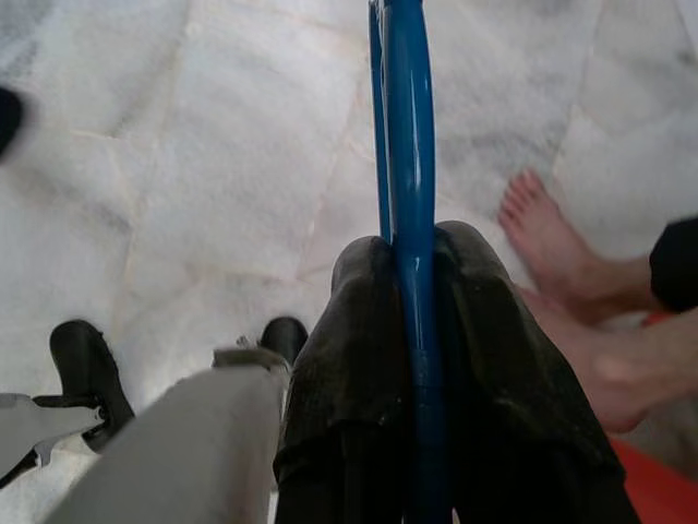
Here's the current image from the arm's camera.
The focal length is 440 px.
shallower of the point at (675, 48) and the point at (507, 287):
the point at (507, 287)
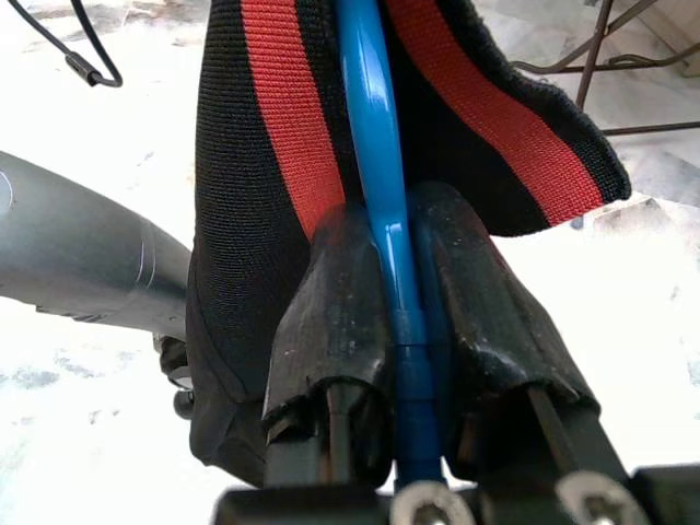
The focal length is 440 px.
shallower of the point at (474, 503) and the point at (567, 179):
the point at (474, 503)
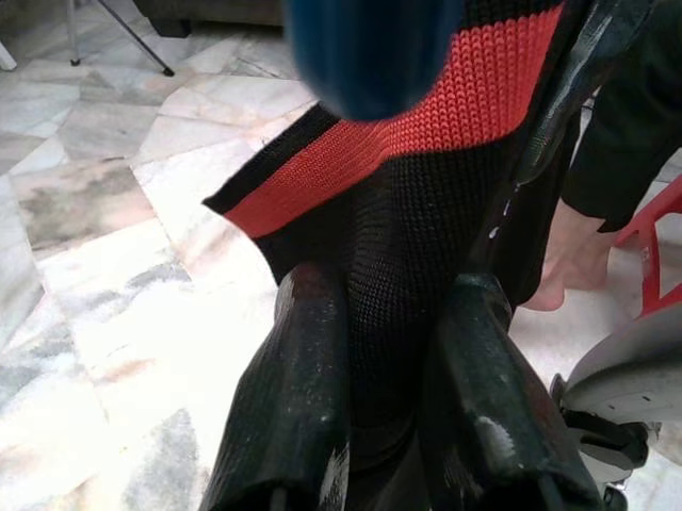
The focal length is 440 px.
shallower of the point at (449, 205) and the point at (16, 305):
the point at (449, 205)
